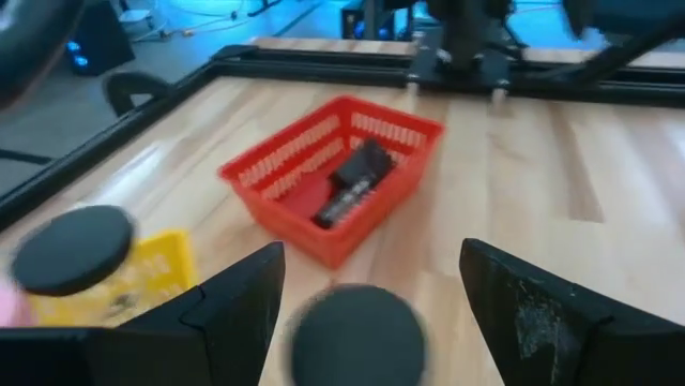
Give the coordinates of the black lid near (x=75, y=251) relative to where the fingertips meet when the gripper is closed, in cm, camera axes x right, y up, z backward. -> -12.1, -0.3, -3.2
